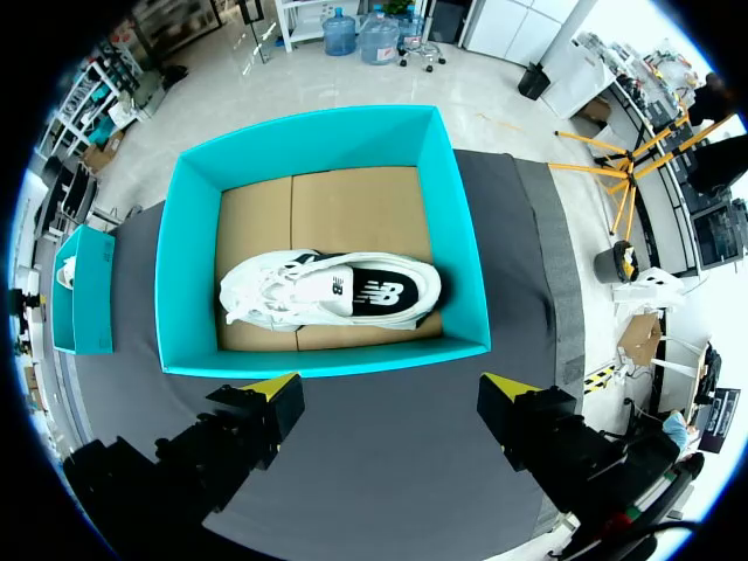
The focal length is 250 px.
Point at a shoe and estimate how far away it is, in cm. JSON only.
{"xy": [278, 291], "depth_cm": 25.5}
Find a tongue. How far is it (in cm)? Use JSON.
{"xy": [329, 286], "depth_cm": 25.5}
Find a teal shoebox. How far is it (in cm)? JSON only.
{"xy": [393, 134], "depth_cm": 29.5}
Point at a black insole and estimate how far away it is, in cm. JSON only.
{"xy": [382, 292], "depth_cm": 30.2}
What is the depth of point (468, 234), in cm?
23.2
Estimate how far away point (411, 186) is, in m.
0.373
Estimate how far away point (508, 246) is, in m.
0.382
